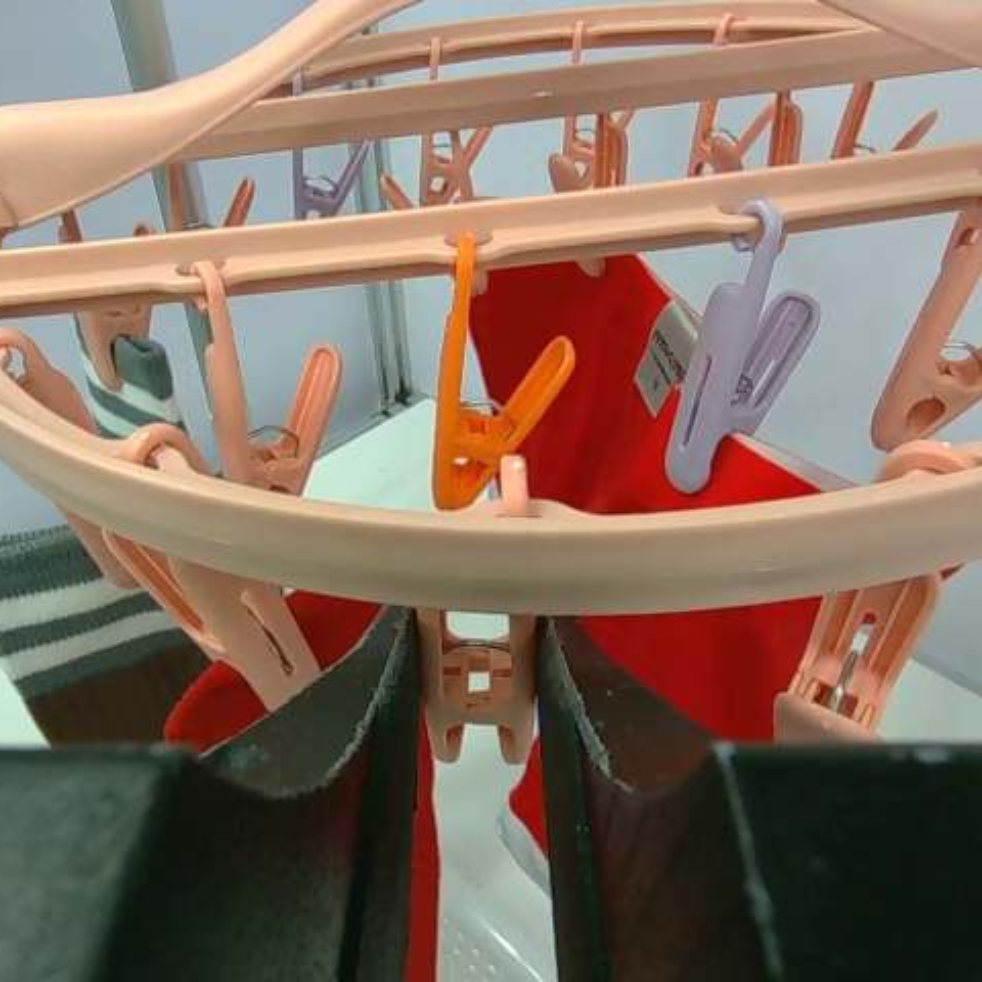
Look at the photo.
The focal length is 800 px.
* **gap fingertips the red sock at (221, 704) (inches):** 2.6
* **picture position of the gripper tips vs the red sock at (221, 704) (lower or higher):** higher
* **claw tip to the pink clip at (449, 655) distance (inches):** 0.8
